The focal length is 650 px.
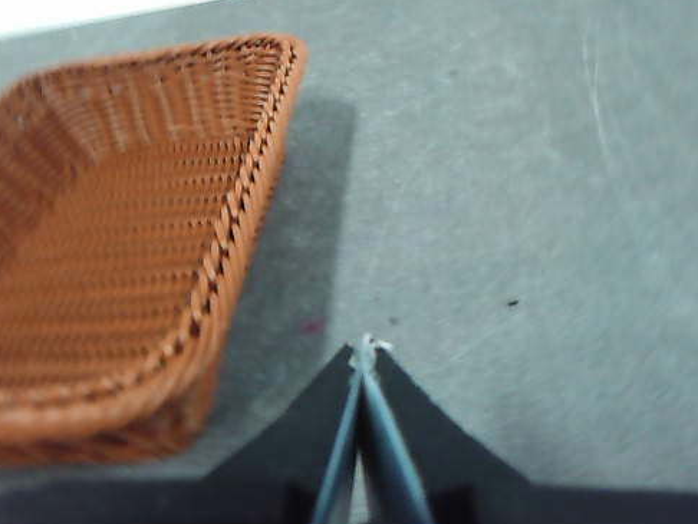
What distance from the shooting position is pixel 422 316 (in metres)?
0.284

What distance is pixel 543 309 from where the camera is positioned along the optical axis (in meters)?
0.274

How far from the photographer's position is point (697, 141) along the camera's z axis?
0.345m

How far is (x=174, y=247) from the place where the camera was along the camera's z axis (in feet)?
1.113

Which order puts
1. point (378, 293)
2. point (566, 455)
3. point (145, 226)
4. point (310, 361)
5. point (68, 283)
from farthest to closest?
point (145, 226)
point (68, 283)
point (378, 293)
point (310, 361)
point (566, 455)

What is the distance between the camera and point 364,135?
0.413 meters

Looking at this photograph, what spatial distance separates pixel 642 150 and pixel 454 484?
319 mm

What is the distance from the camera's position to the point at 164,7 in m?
0.704

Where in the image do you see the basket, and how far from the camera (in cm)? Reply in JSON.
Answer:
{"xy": [86, 264], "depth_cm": 34.1}

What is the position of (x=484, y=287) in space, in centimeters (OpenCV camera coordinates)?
(6.1, 1.2, 29.0)

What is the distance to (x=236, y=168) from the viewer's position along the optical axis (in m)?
0.387

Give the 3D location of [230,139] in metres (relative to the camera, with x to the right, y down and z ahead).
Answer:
(-0.076, -0.079, 0.416)

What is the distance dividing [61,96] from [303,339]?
9.37 inches

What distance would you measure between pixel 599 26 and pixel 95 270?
396mm

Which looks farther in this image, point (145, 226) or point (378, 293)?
point (145, 226)

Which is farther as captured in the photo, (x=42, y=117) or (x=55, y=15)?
(x=55, y=15)

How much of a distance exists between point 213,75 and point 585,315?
279mm

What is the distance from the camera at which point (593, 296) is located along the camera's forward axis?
0.274 m
